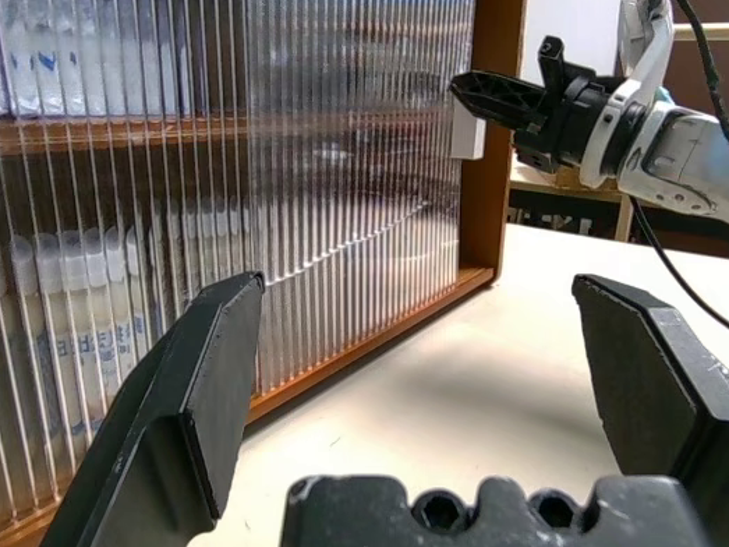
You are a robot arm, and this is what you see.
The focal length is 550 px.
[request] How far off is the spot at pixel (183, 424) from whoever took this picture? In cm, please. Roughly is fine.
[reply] 7 centimetres
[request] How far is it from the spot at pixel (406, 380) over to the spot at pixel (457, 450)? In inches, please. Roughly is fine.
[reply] 3 inches
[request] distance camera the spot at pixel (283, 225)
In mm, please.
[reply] 307 millimetres
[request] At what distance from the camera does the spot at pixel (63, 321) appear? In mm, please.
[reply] 222 millimetres
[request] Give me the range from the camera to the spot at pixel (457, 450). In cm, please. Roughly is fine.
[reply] 29 centimetres
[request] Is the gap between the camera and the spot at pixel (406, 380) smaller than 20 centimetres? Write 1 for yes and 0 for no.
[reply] 0
